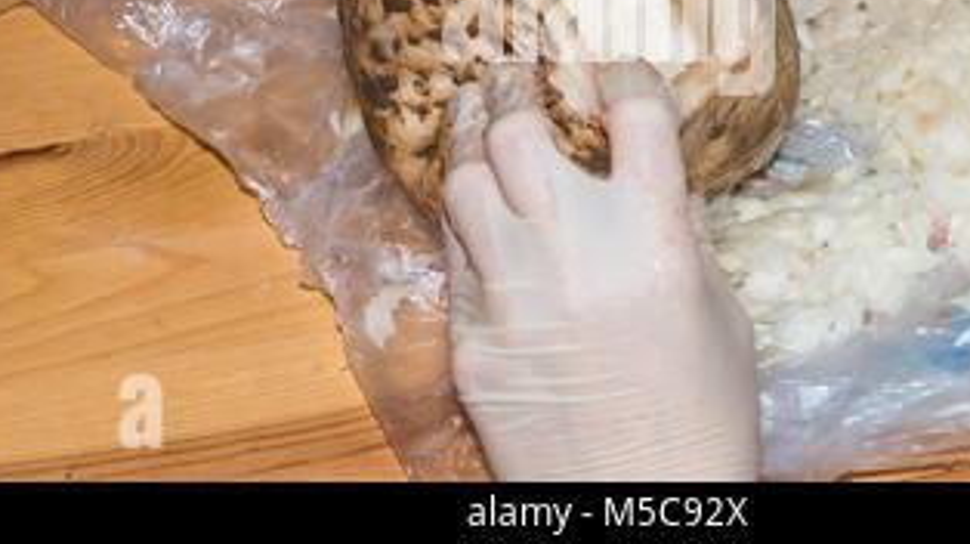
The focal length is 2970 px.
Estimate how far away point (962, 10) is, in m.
1.400
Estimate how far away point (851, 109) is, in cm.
138.6
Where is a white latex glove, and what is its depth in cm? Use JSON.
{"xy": [591, 298], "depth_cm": 121.4}
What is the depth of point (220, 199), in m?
1.386
